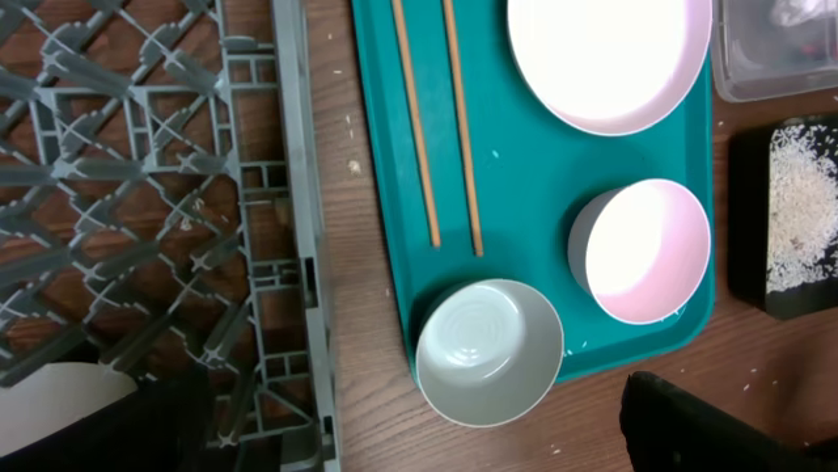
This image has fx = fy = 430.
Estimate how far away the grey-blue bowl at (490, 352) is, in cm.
34.4
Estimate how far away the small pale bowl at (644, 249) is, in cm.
34.8
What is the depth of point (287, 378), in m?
0.322
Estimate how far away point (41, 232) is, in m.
0.273
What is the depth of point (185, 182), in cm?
29.2
